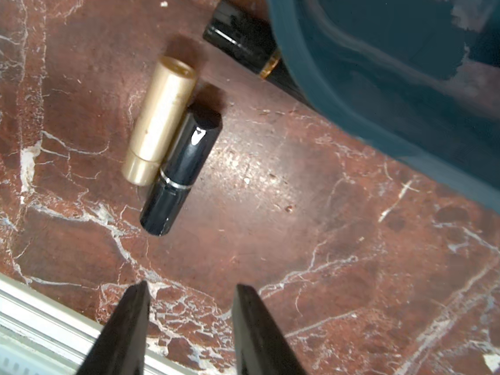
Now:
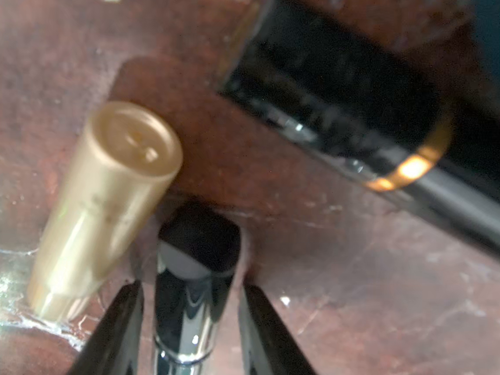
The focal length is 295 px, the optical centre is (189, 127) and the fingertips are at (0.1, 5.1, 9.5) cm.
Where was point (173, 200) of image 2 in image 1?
[192, 100]
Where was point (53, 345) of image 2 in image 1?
[99, 238]
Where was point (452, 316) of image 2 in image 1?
[338, 186]
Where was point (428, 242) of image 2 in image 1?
[313, 130]
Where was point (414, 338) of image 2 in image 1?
[323, 206]
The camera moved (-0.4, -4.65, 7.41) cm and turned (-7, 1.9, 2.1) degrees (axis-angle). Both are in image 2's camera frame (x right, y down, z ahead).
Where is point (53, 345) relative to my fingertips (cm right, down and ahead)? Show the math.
In image 1: (99, 238)
Lens distortion: small
Without the rotation = (99, 238) rotated by (7, -1.9, -2.1) degrees = (95, 203)
Disparity in y = 203 - 345 = -142 px
Pixels from centre = 203 - 127 = 76 px
Depth = (focal length * move down - pixels from centre * move ahead) / disparity = (295 * (-4.65) - 76 * 7.41) / (-142) = (-1371.75 - 563.16) / (-142) = -1934.91 / (-142) = 13.6 cm
Right of the camera ≈ -6.3 cm
Down from the camera ≈ 9.4 cm
From the fingertips = (right, down, depth) - fingertips = (-6.3, 9.4, 13.6) - (0.1, 5.1, 9.5) = (-6.4, 4.3, 4.1) cm
If I closed now, would that point be between the fingertips? no
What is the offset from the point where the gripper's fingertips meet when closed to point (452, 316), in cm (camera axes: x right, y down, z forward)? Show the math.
In image 1: (338, 186)
Lens distortion: small
Without the rotation = (338, 186) rotated by (7, -1.9, -2.1) degrees = (325, 143)
Disparity in y = 143 - 316 = -173 px
Pixels from centre = 143 - 127 = 16 px
Depth = (focal length * move down - pixels from centre * move ahead) / disparity = (295 * (-4.65) - 16 * 7.41) / (-173) = (-1371.75 - 118.56) / (-173) = -1490.31 / (-173) = 8.6 cm
Right of the camera ≈ 7.7 cm
Down from the camera ≈ 5.2 cm
From the fingertips = (right, down, depth) - fingertips = (7.7, 5.2, 8.6) - (0.1, 5.1, 9.5) = (7.6, 0.1, -0.9) cm
If I closed now, would that point be between the fingertips? no
